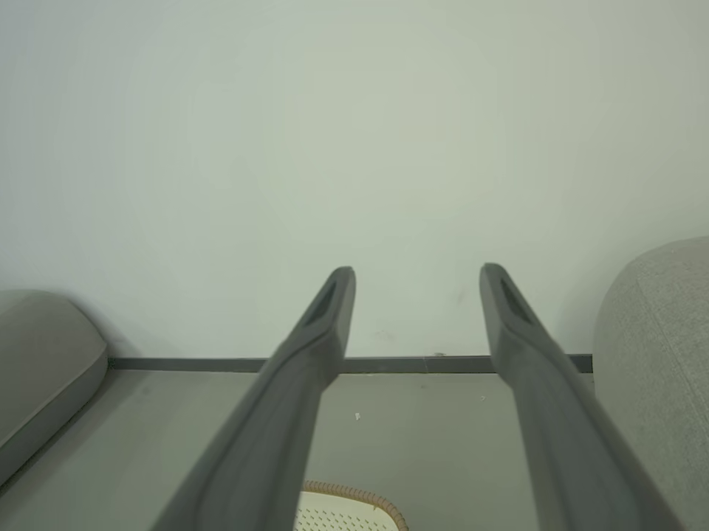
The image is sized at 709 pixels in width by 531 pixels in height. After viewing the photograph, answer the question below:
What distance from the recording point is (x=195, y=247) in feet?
2.588

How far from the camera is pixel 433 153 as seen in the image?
50.4cm

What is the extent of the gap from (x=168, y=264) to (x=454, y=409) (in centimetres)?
67.8

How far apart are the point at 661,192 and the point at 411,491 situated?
1.845 feet

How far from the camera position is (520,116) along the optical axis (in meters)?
0.437

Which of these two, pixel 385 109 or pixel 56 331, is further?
pixel 56 331

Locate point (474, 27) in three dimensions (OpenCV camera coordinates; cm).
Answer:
(13.9, -27.8, 40.5)

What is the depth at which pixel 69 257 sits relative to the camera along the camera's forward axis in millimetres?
966

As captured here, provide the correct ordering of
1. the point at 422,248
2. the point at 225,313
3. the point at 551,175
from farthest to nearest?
the point at 225,313 → the point at 422,248 → the point at 551,175

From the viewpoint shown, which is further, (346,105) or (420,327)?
(420,327)

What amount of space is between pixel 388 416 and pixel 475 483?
0.209 m

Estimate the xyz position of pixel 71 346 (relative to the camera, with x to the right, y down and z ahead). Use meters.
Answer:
(-0.749, 0.217, 1.040)

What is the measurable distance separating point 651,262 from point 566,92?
0.221m

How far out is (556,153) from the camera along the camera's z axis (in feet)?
1.454

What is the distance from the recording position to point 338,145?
0.551 meters

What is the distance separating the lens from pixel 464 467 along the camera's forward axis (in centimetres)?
56.4

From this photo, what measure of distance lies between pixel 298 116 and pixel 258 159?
0.358 feet

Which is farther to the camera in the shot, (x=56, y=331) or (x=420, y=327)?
(x=56, y=331)

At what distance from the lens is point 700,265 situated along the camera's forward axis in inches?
11.86

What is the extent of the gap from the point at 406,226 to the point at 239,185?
0.301 m

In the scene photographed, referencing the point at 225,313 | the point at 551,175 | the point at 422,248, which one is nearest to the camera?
the point at 551,175

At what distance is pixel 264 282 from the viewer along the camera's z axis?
0.775m

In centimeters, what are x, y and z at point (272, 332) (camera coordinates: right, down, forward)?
(-18.4, 15.4, 85.9)
